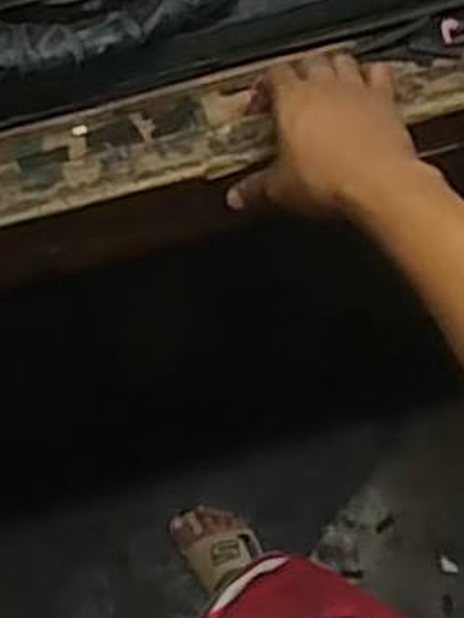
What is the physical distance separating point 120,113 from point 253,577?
443 mm

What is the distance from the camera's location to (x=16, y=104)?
0.652m

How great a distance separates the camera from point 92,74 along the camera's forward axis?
2.118 ft

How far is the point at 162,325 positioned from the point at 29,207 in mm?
951

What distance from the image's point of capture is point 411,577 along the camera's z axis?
1512 millimetres

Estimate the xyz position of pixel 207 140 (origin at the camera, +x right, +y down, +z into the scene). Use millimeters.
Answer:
(-17, -106, 638)

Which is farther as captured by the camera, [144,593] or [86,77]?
[144,593]

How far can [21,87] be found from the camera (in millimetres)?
648

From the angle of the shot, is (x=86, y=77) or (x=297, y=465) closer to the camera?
(x=86, y=77)

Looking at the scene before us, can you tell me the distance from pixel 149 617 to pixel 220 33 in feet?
3.522

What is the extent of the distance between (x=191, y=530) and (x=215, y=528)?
37 millimetres

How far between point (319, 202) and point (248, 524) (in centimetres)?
100.3

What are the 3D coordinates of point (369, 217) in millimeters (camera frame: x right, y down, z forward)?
(72, -47, 533)

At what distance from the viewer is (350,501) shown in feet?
5.074

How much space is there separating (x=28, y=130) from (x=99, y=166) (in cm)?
7.0

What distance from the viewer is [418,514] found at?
4.986ft

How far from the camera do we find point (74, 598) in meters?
1.442

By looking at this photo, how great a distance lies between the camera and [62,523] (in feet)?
4.761

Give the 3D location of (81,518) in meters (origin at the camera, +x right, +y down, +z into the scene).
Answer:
(-0.239, 0.331, 1.487)

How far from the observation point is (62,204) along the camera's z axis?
614 mm
